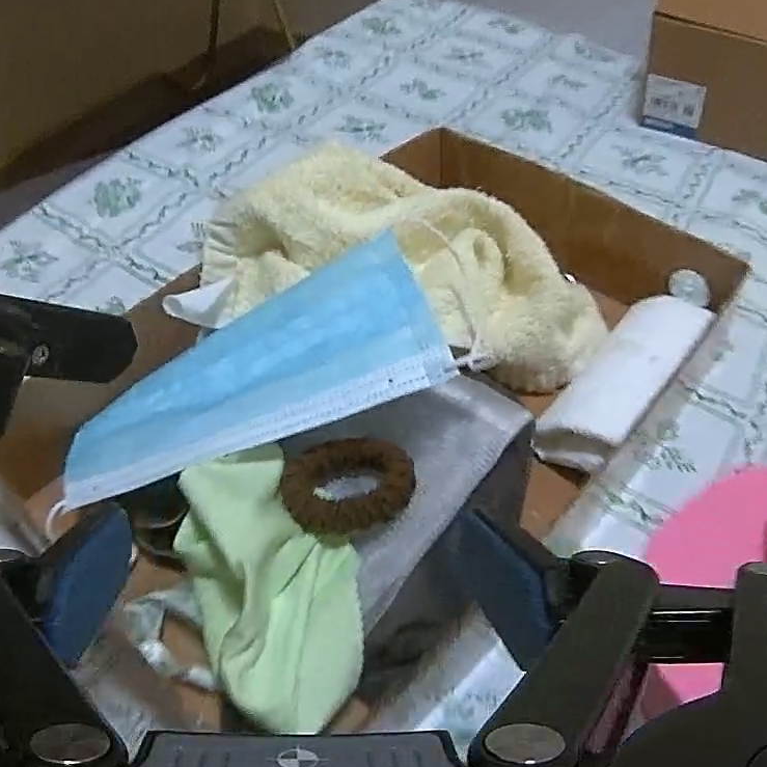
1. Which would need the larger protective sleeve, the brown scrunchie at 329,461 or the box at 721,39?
The box
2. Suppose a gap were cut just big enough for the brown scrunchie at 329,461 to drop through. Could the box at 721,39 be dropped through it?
No
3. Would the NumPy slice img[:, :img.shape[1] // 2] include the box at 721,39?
No
